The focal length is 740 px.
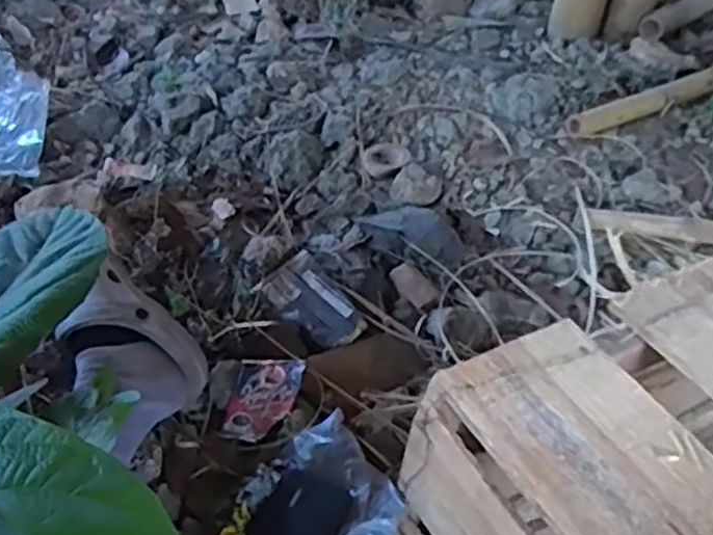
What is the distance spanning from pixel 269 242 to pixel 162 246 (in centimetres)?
14.7

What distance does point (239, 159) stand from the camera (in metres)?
1.113

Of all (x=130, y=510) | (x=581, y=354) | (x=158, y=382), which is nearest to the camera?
(x=130, y=510)

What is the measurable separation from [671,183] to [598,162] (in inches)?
3.99

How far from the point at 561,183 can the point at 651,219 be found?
0.420 ft

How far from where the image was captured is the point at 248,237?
40.13 inches

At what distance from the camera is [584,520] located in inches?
14.26

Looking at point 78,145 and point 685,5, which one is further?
point 685,5

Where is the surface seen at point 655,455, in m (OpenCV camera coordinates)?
(0.145, 0.094, 0.389)

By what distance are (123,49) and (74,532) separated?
3.597ft

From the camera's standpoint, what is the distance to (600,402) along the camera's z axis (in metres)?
0.413

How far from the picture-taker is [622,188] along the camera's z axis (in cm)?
114.0

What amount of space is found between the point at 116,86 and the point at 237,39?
247mm

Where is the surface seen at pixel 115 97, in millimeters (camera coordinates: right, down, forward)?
(-394, -279, 1186)

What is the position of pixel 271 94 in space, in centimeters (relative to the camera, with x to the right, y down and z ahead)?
(-14.0, -27.7, 120.4)

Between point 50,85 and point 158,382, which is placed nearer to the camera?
point 158,382

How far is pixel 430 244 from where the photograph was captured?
40.35 inches

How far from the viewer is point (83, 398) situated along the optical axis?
708 millimetres

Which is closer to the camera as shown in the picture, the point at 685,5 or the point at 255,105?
the point at 255,105

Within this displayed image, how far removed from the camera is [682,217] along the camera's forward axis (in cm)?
109.1

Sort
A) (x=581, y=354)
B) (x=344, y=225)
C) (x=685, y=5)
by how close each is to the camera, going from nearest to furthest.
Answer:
(x=581, y=354)
(x=344, y=225)
(x=685, y=5)

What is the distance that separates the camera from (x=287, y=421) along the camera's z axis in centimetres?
80.4

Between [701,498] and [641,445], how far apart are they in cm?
3.4
